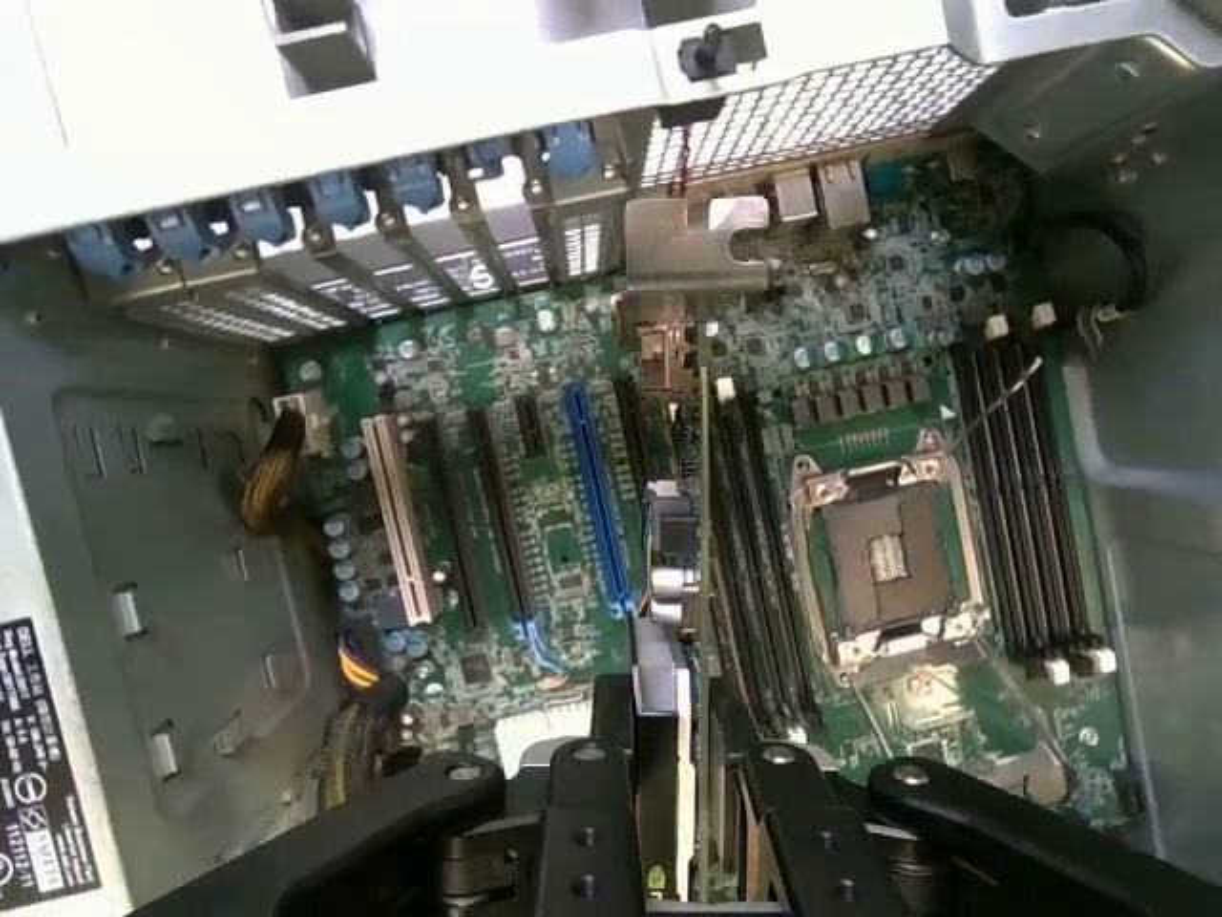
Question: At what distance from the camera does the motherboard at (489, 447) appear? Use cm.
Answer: I'd estimate 30.4cm.

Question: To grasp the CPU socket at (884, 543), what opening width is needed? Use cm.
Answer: 7.6cm wide.

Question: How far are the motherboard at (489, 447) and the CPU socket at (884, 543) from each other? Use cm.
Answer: ~17.1cm

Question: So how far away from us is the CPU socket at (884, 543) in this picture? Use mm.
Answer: Estimated at 319mm.

